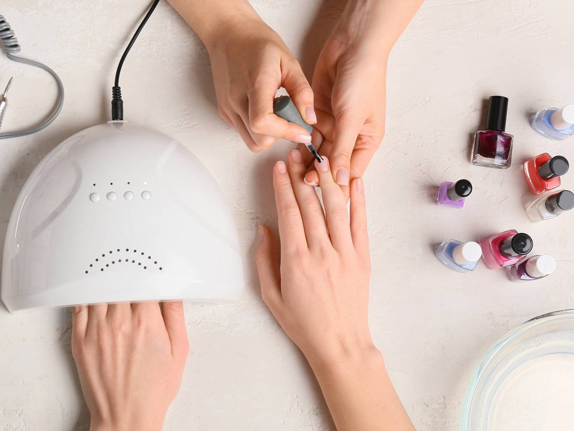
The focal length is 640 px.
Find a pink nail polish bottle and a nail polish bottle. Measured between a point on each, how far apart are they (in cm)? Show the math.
Pink nail polish bottle: at (505, 249), depth ≈ 54.2 cm
Nail polish bottle: at (493, 137), depth ≈ 56.5 cm
Difference in the image plane ≈ 9.8 cm
Depth difference = 56.5 − 54.2 = 2.3 cm
Straight-line distance = √(difference in the image plane² + depth difference²) = √(9.8² + 2.3²) = 10.1 cm
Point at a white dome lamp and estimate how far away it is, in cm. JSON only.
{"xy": [119, 226], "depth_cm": 45.3}
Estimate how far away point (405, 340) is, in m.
0.550
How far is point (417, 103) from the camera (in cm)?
58.0
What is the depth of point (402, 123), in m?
0.577
